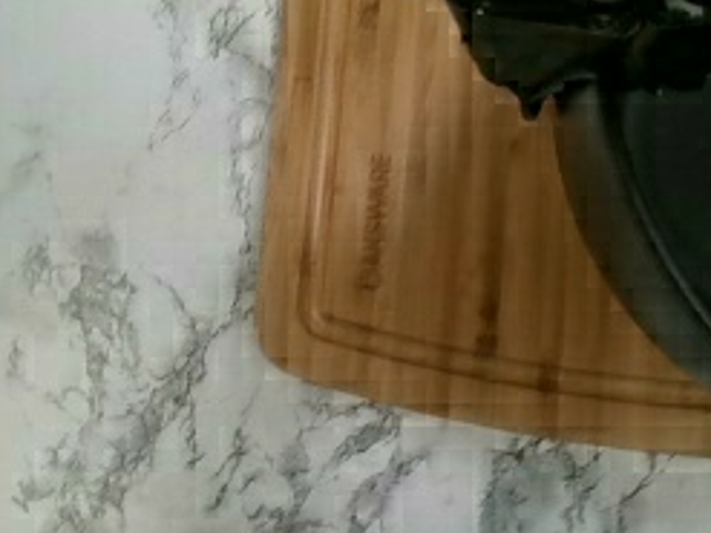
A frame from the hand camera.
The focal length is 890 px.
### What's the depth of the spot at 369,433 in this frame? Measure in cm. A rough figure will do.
32 cm.

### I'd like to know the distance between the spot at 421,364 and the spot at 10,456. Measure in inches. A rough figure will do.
6 in.

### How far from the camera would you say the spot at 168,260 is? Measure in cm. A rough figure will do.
34 cm.

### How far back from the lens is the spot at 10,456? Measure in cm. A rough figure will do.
34 cm.

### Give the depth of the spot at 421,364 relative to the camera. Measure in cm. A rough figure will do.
31 cm.

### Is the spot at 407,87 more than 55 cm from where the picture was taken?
No.

